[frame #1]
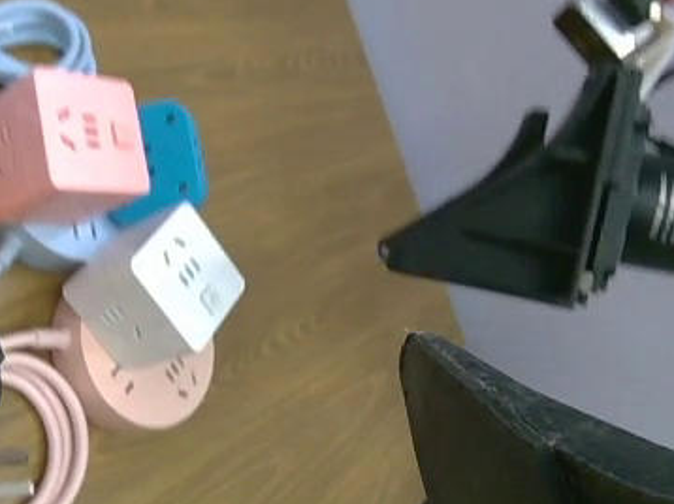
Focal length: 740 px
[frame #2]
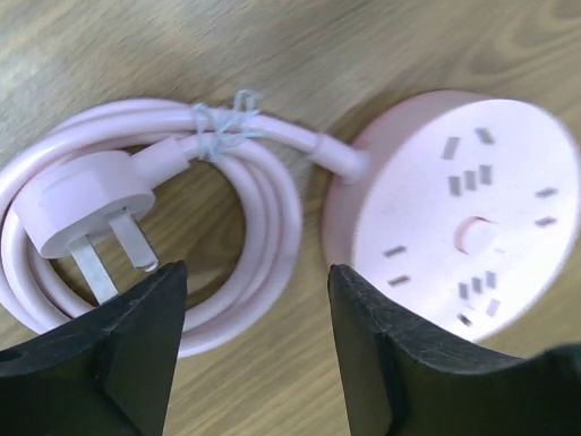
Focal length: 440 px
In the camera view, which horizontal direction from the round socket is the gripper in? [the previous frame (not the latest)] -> right
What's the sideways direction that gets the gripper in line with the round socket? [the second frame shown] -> right
